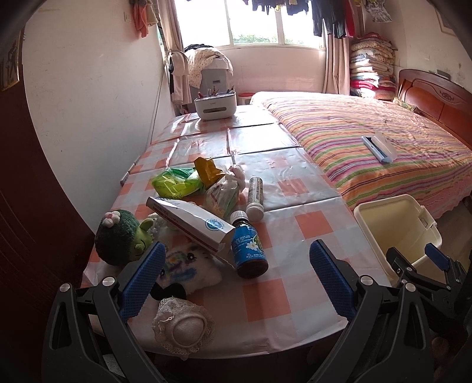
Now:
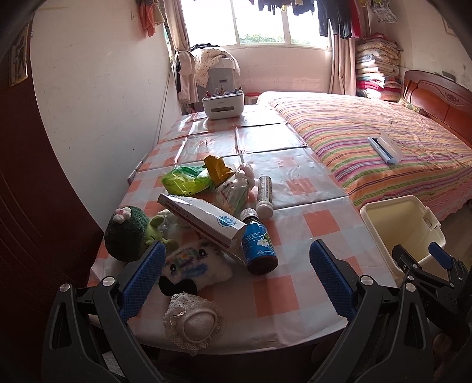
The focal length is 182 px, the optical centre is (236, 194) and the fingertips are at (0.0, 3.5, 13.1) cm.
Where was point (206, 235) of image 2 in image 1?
[194, 239]
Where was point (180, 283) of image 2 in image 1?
[169, 288]
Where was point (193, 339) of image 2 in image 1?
[182, 343]
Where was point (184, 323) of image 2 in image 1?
[173, 328]
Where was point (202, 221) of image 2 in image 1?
[189, 224]
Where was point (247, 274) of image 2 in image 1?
[236, 278]
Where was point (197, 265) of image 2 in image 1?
[186, 269]
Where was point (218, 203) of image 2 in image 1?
[208, 206]
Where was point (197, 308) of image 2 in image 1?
[186, 313]
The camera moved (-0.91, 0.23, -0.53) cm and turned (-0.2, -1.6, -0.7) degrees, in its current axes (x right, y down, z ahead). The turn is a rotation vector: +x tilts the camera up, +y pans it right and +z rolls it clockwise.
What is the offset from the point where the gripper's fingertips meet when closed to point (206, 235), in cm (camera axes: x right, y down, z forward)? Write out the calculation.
Match in image 1: (194, 239)
Lens distortion: small
Corrected for the turn = (194, 239) rotated by (0.2, 1.6, 0.7) degrees = (199, 238)
Disparity in x = 199 - 206 = -7 px, too small to triangulate
Depth by eye ≈ 23.1 cm
Right of the camera ≈ -4.0 cm
Down from the camera ≈ 5.4 cm
From the fingertips = (right, down, depth) - fingertips = (-4.0, 5.4, 23.1) - (0.0, 3.5, 13.1) = (-4.0, 1.9, 10.0) cm
If I closed now, would that point be between the fingertips? no
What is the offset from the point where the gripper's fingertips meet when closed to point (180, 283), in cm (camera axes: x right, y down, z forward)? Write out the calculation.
Match in image 1: (169, 288)
Lens distortion: too large to triangulate
Depth by eye ≈ 20.0 cm
Right of the camera ≈ -7.1 cm
Down from the camera ≈ 11.2 cm
From the fingertips = (right, down, depth) - fingertips = (-7.1, 11.2, 20.0) - (0.0, 3.5, 13.1) = (-7.1, 7.7, 6.9) cm
If I closed now, would that point be between the fingertips? no
